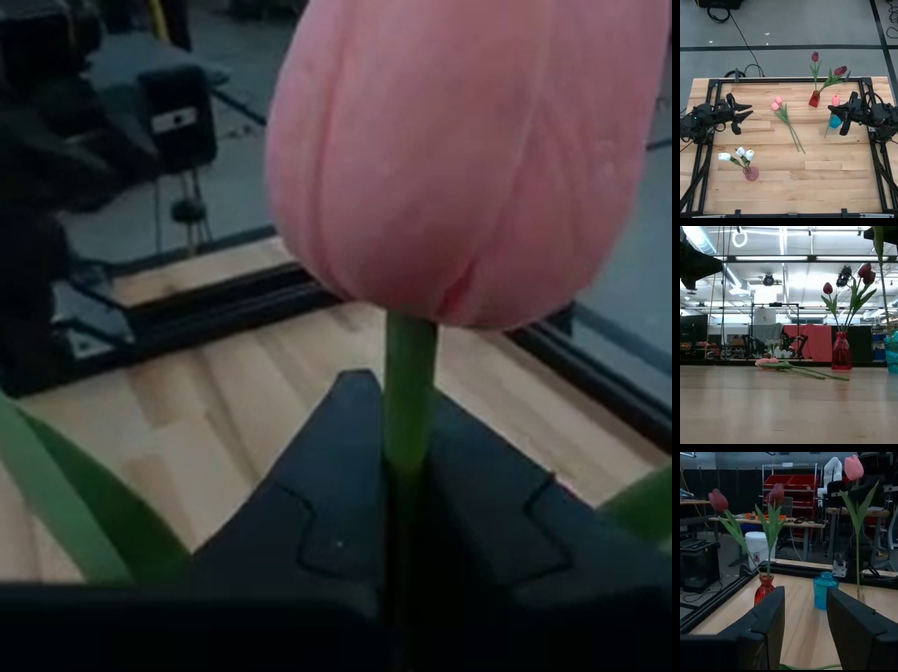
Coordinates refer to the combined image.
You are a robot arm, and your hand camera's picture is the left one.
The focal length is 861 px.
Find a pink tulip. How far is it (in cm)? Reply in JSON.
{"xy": [469, 46], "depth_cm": 7.6}
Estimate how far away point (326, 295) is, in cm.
76.9
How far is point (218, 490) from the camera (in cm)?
56.0
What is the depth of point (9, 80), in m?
0.47
